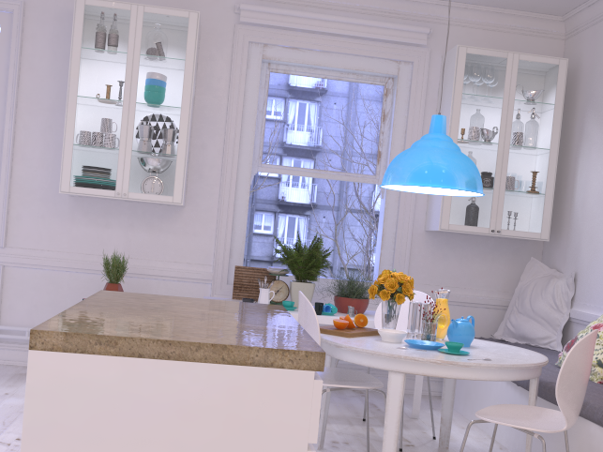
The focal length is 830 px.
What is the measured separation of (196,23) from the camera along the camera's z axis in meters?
5.70

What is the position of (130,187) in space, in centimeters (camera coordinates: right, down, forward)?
(-115, -26, 565)

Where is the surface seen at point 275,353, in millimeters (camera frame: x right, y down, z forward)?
(-59, 288, 1870)

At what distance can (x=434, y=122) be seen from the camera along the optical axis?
4.46 metres

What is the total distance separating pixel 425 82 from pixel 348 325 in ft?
8.76

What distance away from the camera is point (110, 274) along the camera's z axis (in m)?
5.49

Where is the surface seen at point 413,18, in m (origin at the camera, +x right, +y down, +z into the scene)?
(0.83, -1.54, 6.26)

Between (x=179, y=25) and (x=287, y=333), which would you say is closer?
(x=287, y=333)

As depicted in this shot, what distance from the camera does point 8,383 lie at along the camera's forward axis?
17.3 ft

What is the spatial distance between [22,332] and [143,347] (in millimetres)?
4461

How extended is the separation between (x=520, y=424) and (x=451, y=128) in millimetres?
3000

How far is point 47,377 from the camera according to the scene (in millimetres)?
1817

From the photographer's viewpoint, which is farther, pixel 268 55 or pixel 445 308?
pixel 268 55

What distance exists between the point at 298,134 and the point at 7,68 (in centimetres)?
212

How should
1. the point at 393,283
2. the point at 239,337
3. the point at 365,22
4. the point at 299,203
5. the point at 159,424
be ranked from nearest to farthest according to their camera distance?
the point at 159,424, the point at 239,337, the point at 393,283, the point at 365,22, the point at 299,203

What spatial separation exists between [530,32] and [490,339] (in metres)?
2.34

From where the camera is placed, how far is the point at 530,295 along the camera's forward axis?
601cm

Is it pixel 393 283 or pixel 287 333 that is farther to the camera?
pixel 393 283

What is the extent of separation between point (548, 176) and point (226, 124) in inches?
92.4

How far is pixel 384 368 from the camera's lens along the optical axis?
11.9 ft

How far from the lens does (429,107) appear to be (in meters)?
6.27

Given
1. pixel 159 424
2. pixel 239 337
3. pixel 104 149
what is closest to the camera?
pixel 159 424

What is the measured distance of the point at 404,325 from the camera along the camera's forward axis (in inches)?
196
